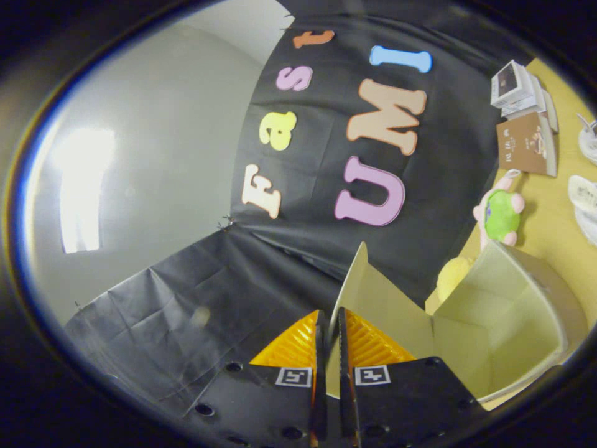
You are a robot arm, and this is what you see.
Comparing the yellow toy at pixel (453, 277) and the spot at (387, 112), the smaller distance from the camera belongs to the yellow toy at pixel (453, 277).
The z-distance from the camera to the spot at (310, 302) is 34 inches.
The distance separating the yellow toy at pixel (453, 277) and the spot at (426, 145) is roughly 24 inches.
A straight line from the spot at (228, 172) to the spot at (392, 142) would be 41 inches long.
